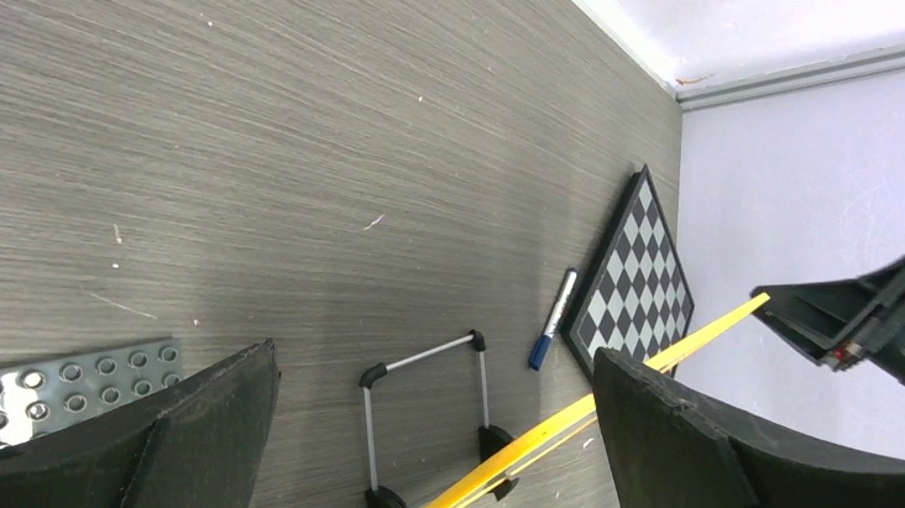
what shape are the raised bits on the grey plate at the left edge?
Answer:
they're round.
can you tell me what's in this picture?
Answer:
a wood-grain surface seen from above with a checkered board, a marker, a small frame with black corners, a yellow strip, part of a grey studded plate and black gripper fingers at the bottom.
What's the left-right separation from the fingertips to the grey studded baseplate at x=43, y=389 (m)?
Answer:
Left by 0.199 m.
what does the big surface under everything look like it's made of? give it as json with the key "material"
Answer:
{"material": "wood or wood-look laminate"}
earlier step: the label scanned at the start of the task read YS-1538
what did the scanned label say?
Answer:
it said YS-1538
